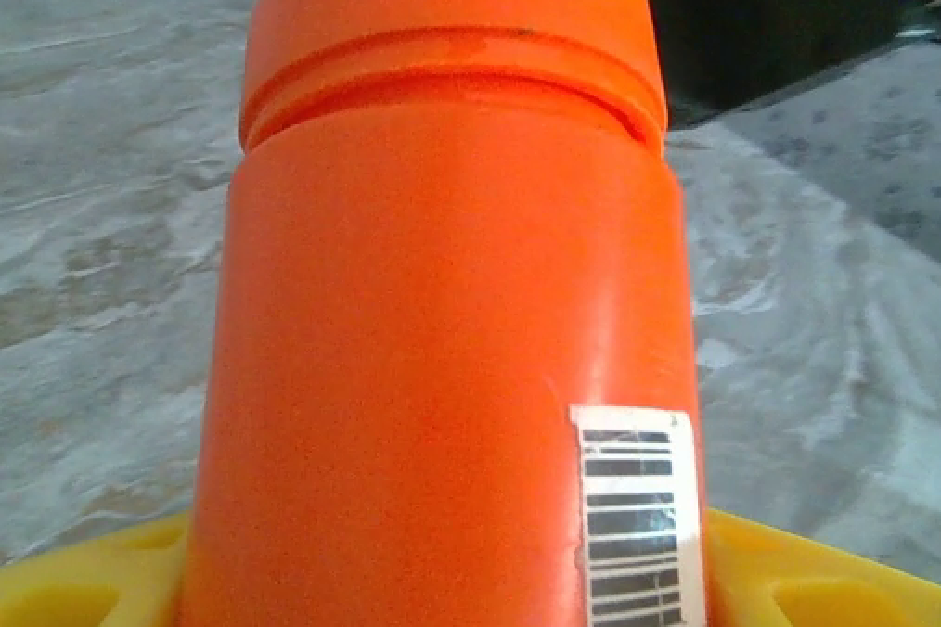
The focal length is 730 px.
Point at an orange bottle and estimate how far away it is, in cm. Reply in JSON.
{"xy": [453, 271], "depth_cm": 5.8}
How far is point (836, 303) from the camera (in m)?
0.490
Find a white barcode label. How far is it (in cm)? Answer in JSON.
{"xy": [643, 550], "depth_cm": 5.8}
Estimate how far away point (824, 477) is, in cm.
39.6
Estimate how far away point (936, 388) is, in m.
0.473
